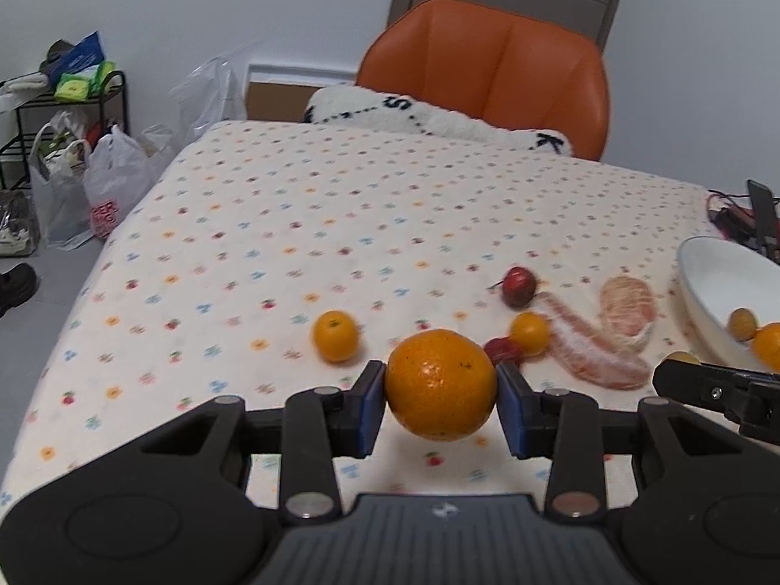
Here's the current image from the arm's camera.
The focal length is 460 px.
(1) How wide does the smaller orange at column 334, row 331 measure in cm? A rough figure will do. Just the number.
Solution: 2
